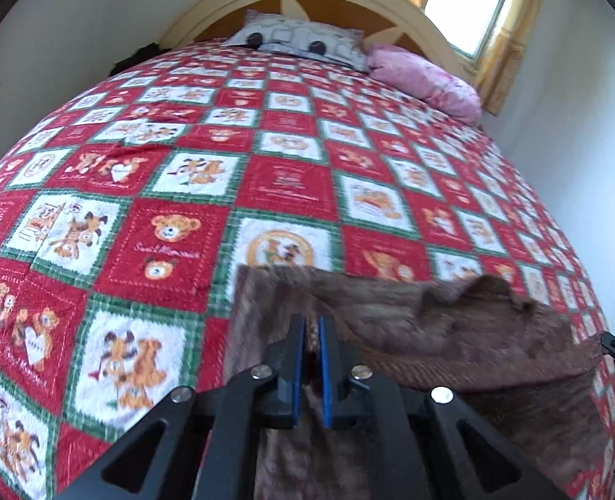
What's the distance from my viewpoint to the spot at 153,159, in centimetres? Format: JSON {"result_cm": 23.9}
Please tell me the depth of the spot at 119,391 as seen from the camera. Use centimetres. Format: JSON {"result_cm": 10.6}
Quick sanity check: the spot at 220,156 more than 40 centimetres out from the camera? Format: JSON {"result": false}
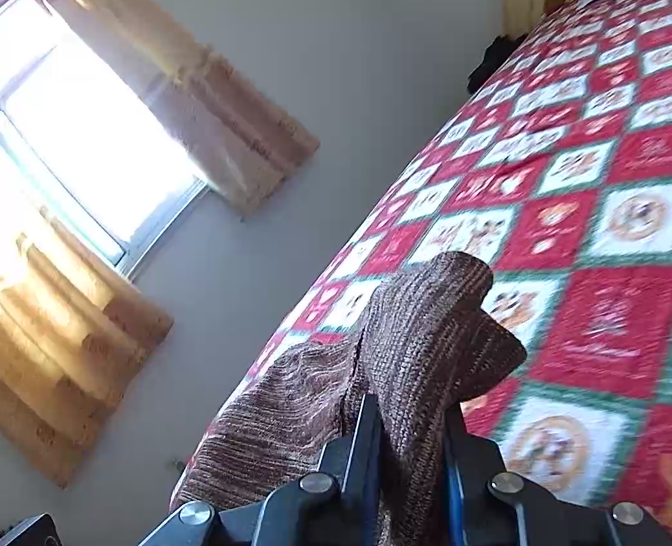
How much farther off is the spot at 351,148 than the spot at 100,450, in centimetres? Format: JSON {"result_cm": 43.3}
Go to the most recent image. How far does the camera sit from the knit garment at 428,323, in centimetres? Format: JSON {"result_cm": 10.8}
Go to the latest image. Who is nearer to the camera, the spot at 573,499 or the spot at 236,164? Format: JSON {"result": "spot at 573,499"}
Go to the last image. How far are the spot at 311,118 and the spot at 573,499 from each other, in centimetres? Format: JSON {"result_cm": 157.9}
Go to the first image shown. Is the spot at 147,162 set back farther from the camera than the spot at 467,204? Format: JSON {"result": false}
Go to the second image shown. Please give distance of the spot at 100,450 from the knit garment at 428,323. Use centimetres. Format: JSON {"result_cm": 151.3}
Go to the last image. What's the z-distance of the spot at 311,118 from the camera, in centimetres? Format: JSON {"result_cm": 152.7}
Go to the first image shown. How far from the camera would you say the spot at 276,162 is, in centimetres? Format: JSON {"result_cm": 27.6}
